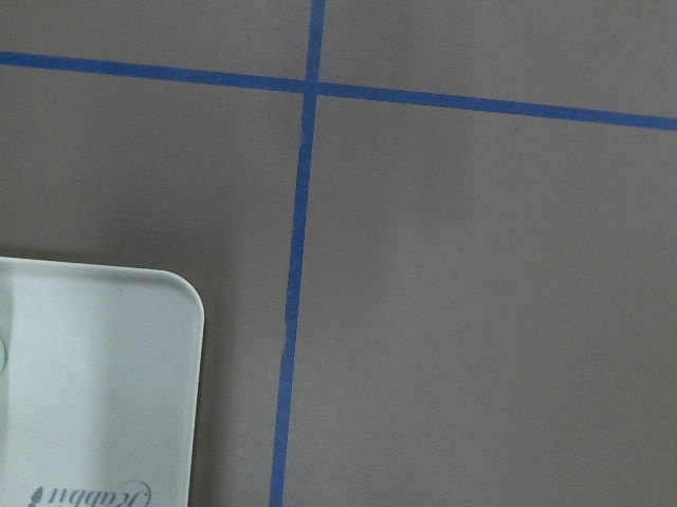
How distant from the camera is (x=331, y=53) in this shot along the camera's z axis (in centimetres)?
37.7

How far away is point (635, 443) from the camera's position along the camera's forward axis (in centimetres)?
39.4

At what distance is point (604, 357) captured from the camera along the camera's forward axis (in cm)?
39.1

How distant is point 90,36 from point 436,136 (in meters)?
0.274

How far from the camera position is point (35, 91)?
1.196 ft

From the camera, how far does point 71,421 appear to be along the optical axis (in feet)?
1.192

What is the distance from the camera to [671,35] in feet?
1.292

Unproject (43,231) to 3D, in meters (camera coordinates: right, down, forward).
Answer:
(-0.221, -0.015, 0.365)

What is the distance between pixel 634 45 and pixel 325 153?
26.5 cm

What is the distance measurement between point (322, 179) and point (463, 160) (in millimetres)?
113

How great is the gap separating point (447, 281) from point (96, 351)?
0.272 meters

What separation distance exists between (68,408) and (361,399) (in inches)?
8.66

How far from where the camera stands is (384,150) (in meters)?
0.380

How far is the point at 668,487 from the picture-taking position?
1.299 ft

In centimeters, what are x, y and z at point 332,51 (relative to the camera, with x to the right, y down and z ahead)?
(-0.5, -15.5, 37.7)

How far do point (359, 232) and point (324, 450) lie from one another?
171 millimetres

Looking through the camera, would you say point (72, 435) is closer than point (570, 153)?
Yes

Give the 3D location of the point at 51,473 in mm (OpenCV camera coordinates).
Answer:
(-215, 166, 362)

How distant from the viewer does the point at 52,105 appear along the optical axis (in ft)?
1.198
